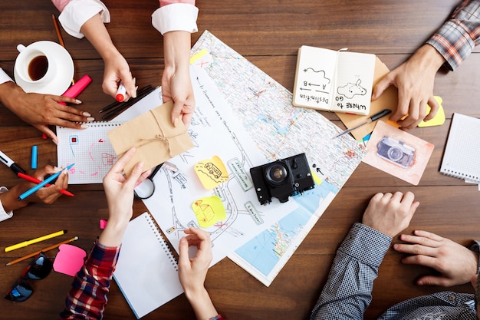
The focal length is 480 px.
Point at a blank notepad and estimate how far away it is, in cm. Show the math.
Position in the image: (146, 267)
Opposite edges: (140, 215), (151, 311)
Apparent span = sqrt((151 - 140)**2 + (311 - 215)**2) = 97 px
Physical span ~ 21.9 cm
Distance from the camera = focal length * physical span / apparent span = 480 * 21.9 / 97 = 108.4 cm
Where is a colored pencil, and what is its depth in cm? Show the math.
Position in the image: (42, 251)
Opposite edges: (5, 265), (77, 237)
Apparent span = sqrt((77 - 5)**2 + (265 - 237)**2) = 77 px
Physical span ~ 17.7 cm
Distance from the camera = focal length * physical span / apparent span = 480 * 17.7 / 77 = 110.3 cm
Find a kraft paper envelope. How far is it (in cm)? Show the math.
Position in the image: (151, 138)
Opposite edges: (113, 146), (186, 130)
Apparent span = sqrt((186 - 113)**2 + (146 - 130)**2) = 75 px
Physical span ~ 15.4 cm
Distance from the camera = focal length * physical span / apparent span = 480 * 15.4 / 75 = 98.6 cm
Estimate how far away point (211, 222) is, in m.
1.091
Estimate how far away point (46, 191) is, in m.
1.075
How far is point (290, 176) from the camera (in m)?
1.063
